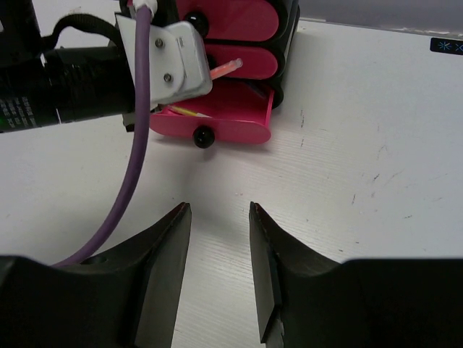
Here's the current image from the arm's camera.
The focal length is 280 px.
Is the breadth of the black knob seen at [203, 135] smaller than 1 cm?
No
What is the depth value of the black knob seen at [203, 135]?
Around 378 mm
